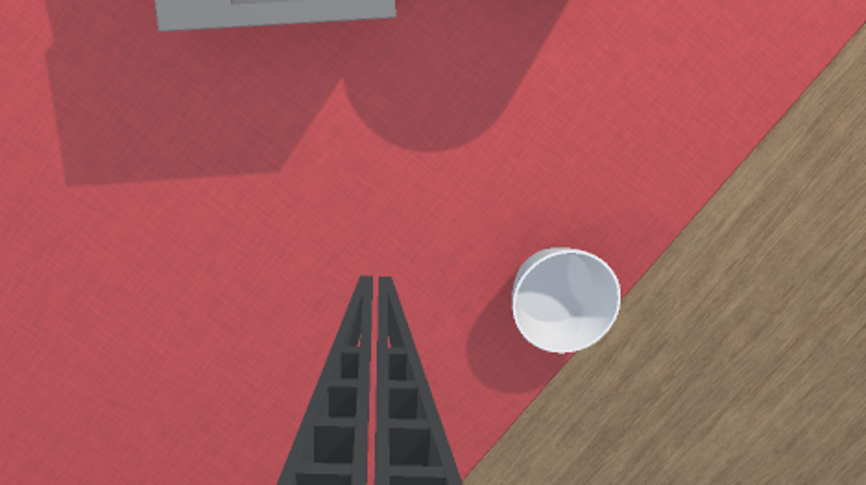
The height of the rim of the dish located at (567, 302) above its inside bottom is 2.1 centimetres.
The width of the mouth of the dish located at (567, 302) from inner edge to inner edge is 5.3 centimetres.
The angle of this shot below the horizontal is 69 deg.
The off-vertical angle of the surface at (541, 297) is 90 deg.
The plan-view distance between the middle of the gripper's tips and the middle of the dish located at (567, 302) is 14.6 centimetres.
